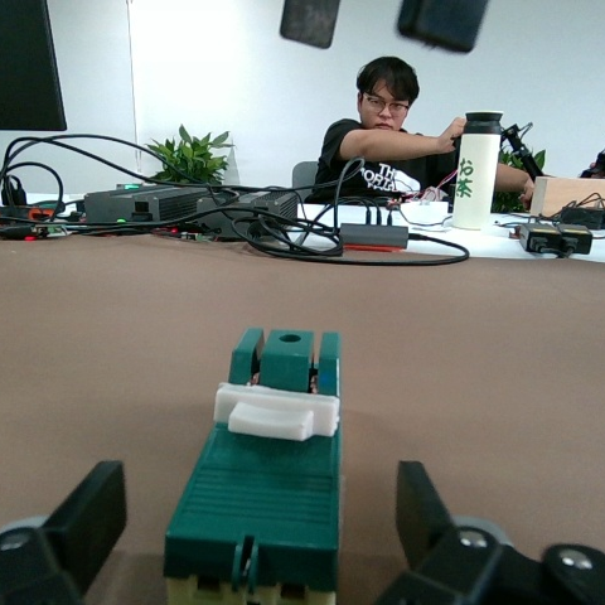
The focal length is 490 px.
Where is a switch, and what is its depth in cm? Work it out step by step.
Location: (267, 484)
Endpoints: (194, 465), (340, 469)
Span in the image = √((340 − 194)² + (469 − 465)²) = 146 px
True span ≈ 4.3 cm
Distance from the camera = focal length × true span / span in the image = 490 × 4.3 / 146 = 14.4 cm
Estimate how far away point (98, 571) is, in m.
0.145
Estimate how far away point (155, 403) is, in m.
0.241
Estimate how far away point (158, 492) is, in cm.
17.9
